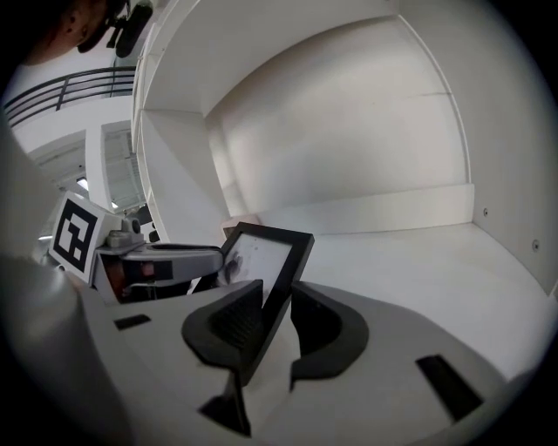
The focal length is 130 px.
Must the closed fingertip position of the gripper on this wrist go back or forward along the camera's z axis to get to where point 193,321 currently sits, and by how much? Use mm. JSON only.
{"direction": "back", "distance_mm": 61}

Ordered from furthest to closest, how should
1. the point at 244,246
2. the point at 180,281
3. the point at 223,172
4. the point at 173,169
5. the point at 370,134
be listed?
1. the point at 223,172
2. the point at 173,169
3. the point at 370,134
4. the point at 244,246
5. the point at 180,281

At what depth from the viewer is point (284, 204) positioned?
1.370ft

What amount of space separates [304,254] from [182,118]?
0.55 m

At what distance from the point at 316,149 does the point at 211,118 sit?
0.53 m

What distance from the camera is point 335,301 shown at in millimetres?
69

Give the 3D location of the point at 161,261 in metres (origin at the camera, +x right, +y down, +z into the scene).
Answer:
(-0.104, 0.037, 0.091)

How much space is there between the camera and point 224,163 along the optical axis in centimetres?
52.9

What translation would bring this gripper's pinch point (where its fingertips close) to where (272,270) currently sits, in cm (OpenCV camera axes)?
(0.0, -0.3, 1.8)

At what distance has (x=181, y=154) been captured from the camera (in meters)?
0.33

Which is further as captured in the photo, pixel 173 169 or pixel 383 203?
pixel 173 169

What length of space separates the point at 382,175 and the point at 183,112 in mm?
622

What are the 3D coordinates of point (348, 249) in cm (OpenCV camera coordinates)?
(13.3, 5.8, 23.5)

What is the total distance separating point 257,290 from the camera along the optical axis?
0.10 meters

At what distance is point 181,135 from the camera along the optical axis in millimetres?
322

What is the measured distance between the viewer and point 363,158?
0.825 ft

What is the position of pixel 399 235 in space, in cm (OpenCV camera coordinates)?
(22.9, 3.0, 19.8)

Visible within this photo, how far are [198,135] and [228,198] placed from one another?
0.972 feet

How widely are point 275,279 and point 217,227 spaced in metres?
0.37

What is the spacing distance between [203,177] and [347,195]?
1.425 feet

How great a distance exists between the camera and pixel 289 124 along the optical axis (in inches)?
12.52

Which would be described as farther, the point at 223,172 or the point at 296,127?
the point at 223,172

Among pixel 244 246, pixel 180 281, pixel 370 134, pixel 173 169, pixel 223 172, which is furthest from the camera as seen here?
pixel 223 172

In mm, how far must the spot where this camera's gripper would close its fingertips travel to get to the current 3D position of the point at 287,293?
21

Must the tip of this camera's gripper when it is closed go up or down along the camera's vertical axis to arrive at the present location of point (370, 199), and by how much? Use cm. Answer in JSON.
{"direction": "up", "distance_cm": 9.5}

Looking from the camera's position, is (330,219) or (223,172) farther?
(223,172)

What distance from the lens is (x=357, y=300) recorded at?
6.9 cm
